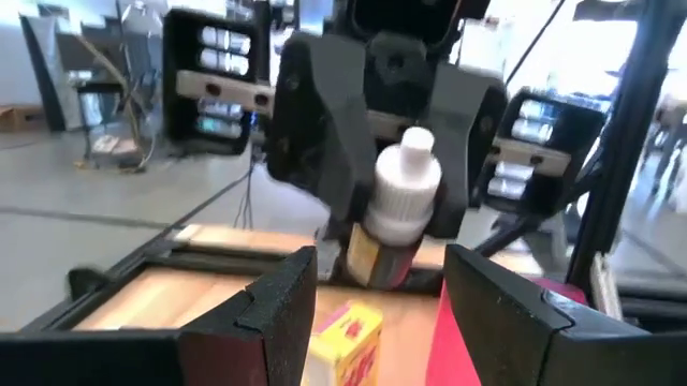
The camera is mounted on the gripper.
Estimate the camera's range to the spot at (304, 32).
Around 12 centimeters.
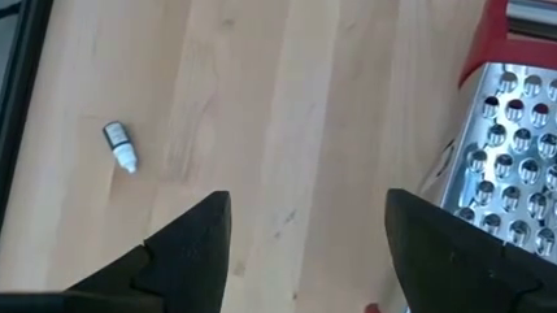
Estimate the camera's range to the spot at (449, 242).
Around 8 centimeters.
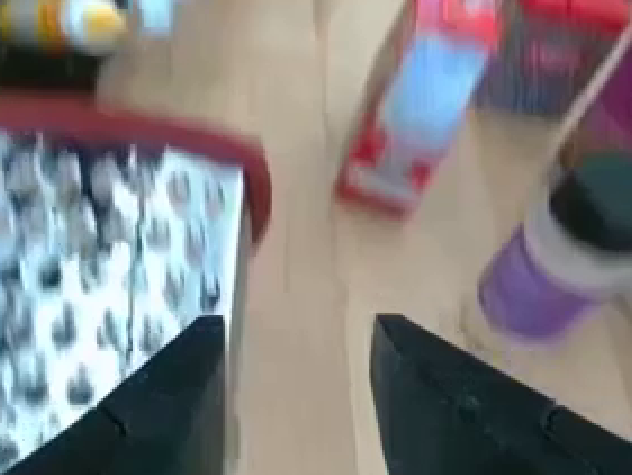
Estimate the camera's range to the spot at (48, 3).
Around 36 centimeters.
